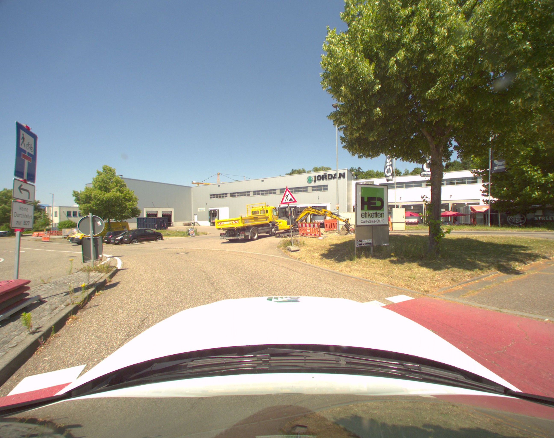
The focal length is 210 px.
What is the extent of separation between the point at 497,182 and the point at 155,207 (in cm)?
5957

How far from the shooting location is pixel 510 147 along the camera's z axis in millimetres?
6819

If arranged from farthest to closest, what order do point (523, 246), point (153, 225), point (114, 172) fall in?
point (153, 225), point (114, 172), point (523, 246)

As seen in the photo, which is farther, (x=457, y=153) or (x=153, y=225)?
(x=153, y=225)

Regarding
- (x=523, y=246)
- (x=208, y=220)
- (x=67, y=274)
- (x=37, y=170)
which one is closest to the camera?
(x=37, y=170)

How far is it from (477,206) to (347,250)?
30706 millimetres

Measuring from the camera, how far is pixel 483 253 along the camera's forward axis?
6749 millimetres

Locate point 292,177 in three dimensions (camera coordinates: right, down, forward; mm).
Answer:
(2446, -8643, 44811)

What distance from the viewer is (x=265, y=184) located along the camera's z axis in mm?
48218

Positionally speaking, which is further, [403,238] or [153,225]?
[153,225]

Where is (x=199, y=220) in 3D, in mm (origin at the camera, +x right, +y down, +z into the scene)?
(-23232, 707, 59467)

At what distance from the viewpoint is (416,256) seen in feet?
21.5

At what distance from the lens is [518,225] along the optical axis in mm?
13105

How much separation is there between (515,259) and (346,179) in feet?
115

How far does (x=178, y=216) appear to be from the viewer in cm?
5713

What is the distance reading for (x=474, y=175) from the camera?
1634cm

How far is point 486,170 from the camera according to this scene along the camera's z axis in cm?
1601

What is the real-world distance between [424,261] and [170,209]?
195ft

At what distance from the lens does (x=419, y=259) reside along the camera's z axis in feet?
20.8

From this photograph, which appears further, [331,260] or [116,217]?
[116,217]

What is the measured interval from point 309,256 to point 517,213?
1790 cm

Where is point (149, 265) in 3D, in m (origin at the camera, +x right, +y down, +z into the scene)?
(-4.88, 1.75, 7.72)

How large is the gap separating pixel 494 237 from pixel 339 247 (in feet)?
23.8
